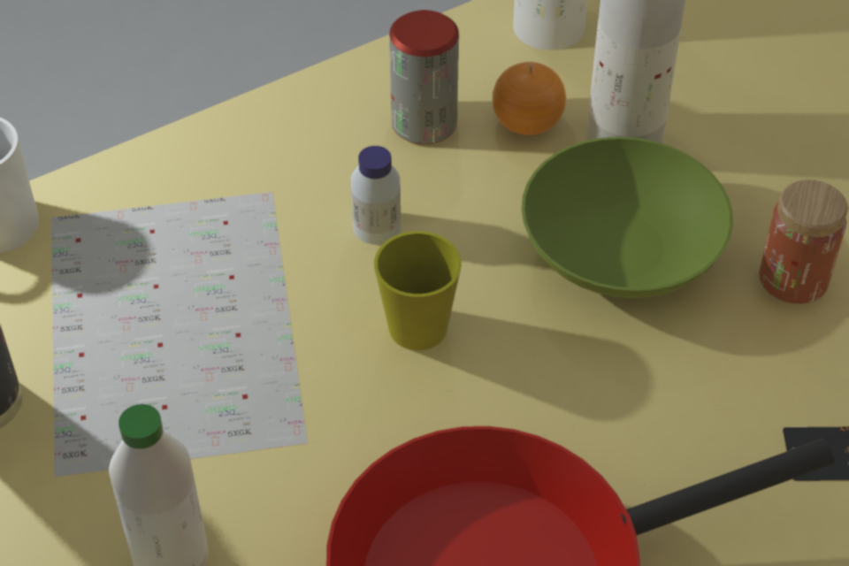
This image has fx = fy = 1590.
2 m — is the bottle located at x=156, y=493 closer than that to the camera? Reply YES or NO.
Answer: YES
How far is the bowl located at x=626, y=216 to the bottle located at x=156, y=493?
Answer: 0.57 m
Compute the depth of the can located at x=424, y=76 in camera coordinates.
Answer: 1.50 m
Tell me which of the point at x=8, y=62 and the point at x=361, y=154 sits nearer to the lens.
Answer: The point at x=361, y=154
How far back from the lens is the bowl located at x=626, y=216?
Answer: 1.50 m
